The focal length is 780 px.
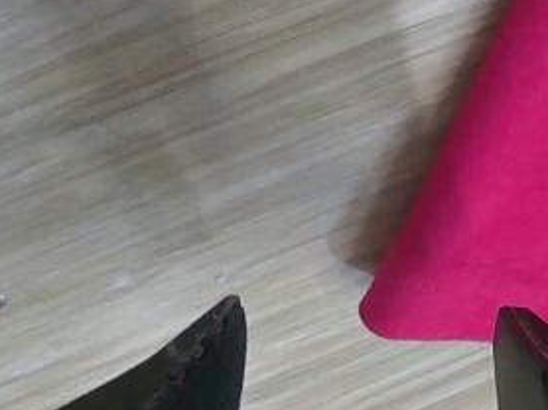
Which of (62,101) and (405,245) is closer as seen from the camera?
(62,101)

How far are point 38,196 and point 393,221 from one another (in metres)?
0.074

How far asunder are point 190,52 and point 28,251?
0.053 metres

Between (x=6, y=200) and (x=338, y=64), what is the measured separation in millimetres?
66

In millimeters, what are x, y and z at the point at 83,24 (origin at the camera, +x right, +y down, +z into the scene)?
(-31, -30, 134)

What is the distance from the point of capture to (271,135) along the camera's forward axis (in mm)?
154

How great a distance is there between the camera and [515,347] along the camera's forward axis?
0.116 m

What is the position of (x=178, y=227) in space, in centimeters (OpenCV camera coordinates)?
(-1.9, 0.5, 16.3)

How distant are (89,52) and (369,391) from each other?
0.121 m

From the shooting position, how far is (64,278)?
166 mm

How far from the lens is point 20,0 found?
129mm

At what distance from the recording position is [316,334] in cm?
19.2

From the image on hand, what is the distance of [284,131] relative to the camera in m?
0.154

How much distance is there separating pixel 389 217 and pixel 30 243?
0.074 metres

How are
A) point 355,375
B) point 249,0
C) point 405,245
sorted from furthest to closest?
point 355,375 → point 405,245 → point 249,0

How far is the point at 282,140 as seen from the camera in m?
0.155

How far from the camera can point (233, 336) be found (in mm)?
131

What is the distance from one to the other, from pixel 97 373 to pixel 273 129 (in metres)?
0.074

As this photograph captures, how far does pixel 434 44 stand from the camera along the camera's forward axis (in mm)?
148

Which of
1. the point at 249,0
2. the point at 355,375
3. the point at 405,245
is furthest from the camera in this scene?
the point at 355,375

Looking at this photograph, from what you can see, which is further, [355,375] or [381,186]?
[355,375]

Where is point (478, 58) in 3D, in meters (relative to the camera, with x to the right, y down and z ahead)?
(0.041, -0.029, 0.151)
